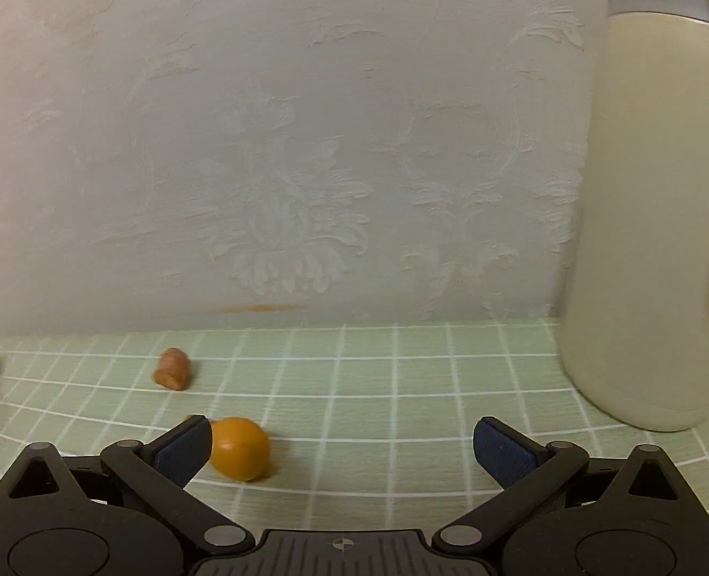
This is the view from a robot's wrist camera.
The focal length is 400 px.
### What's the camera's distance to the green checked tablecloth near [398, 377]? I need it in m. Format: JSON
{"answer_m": 0.250}

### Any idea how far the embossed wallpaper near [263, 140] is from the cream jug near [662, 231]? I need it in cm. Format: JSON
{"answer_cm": 24.6}

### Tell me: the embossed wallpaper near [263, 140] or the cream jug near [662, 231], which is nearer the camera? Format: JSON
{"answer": "cream jug"}

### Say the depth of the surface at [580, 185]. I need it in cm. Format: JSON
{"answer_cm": 25.5}

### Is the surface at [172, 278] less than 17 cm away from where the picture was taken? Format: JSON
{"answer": false}

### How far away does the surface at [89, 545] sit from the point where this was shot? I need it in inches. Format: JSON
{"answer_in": 1.7}

